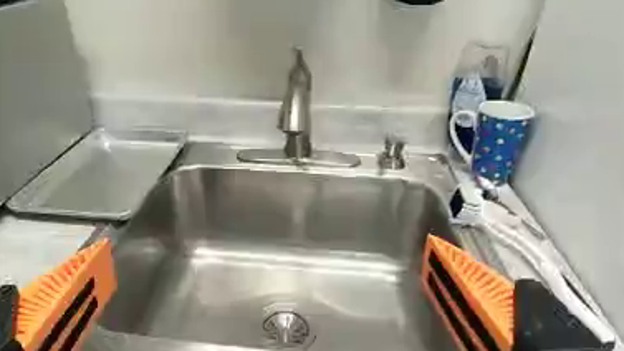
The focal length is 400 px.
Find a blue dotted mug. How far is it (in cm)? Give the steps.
Pixel: (499, 138)
Opposite edges: (452, 115), (522, 149)
Size in pixels = sqrt((522 - 452)^2 + (149 - 115)^2) = 78 px
Real size: about 13.9 cm
Depth = focal length * real size / size in pixels = 400 * 13.9 / 78 = 71.3 cm
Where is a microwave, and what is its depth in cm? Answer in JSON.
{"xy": [0, 101], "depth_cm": 63.6}
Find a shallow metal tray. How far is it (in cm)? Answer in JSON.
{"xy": [103, 179], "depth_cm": 76.7}
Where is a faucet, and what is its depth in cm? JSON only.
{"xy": [297, 101], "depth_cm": 76.1}
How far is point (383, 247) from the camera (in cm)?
82.1
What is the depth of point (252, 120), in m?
0.900
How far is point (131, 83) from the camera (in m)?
0.920
